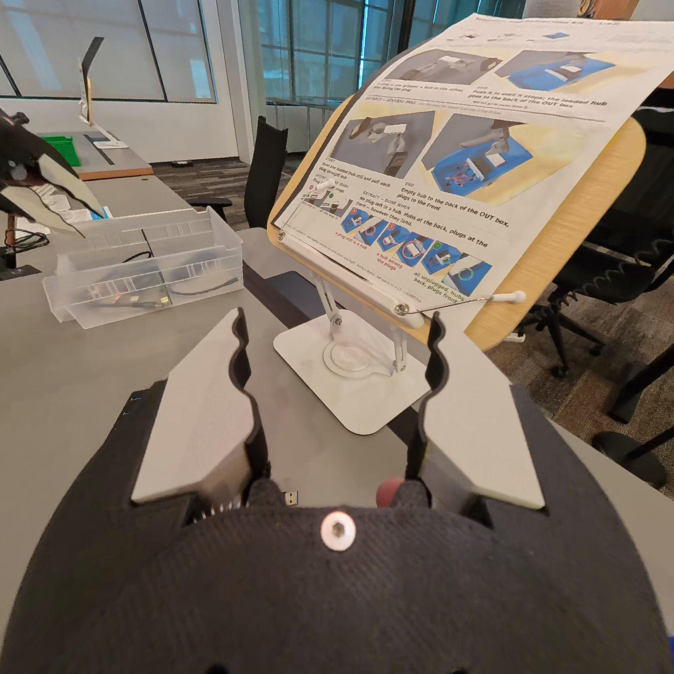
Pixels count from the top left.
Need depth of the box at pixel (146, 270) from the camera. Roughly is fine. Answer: I'd say 45 cm.
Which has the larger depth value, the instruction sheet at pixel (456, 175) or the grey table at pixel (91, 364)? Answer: The grey table sits farther back.
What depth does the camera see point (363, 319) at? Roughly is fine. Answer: The camera is 53 cm from point (363, 319).
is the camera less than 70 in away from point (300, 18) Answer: No.
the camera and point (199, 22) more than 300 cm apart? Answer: Yes.
